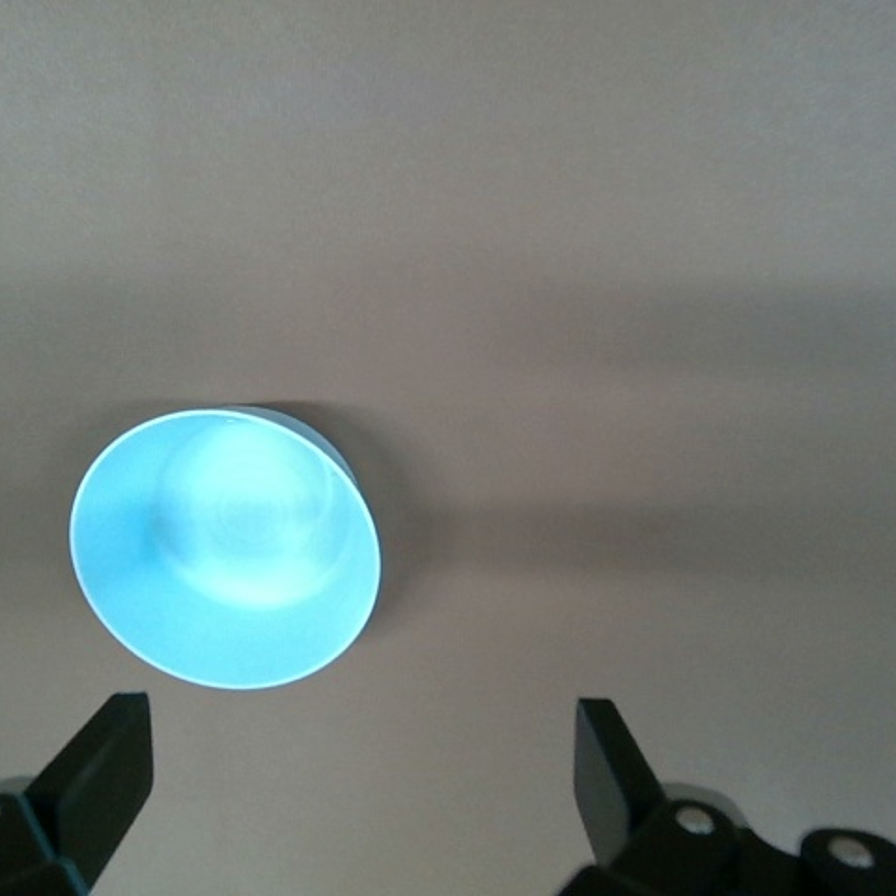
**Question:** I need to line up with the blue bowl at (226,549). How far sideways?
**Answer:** Left by 7.2 cm

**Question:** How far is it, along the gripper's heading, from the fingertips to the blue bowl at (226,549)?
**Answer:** 15.7 cm

